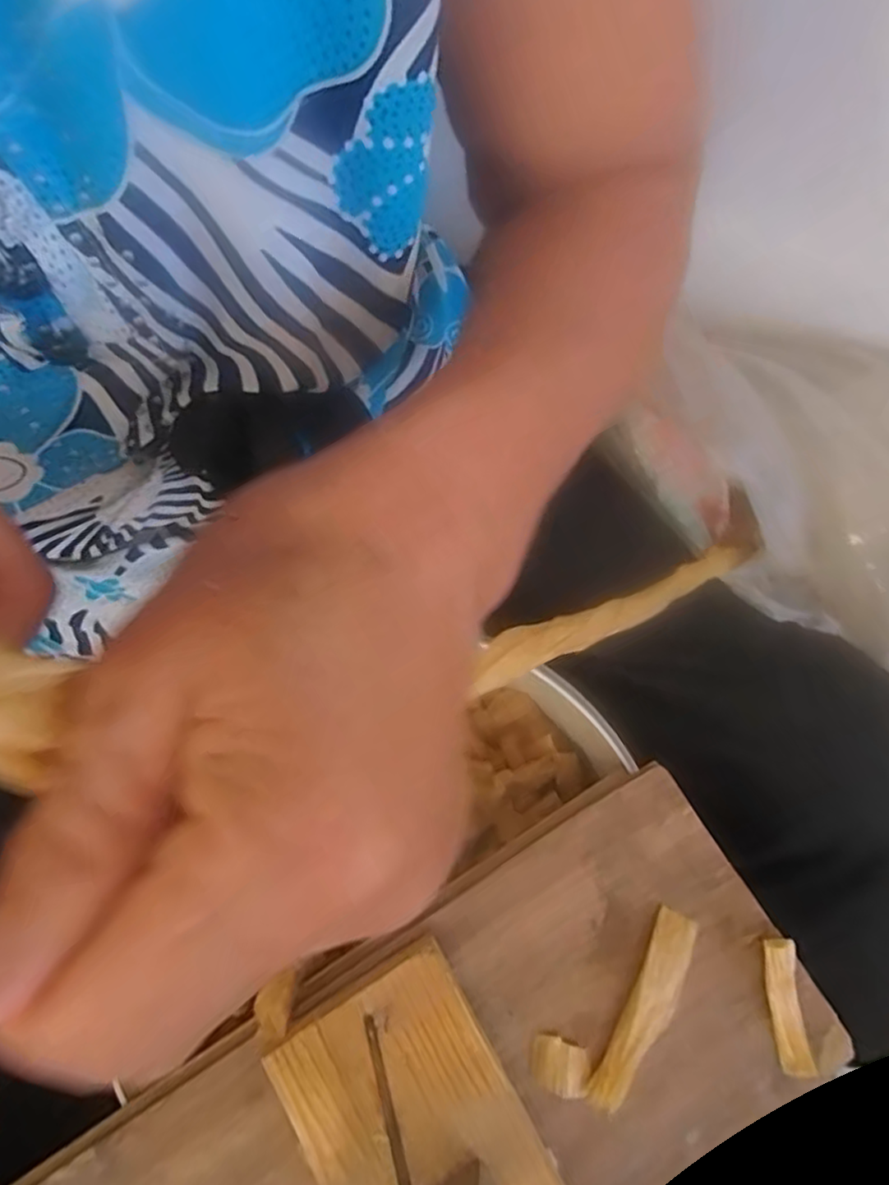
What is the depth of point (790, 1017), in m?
0.30
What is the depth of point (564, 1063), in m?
0.30
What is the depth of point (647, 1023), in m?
0.30
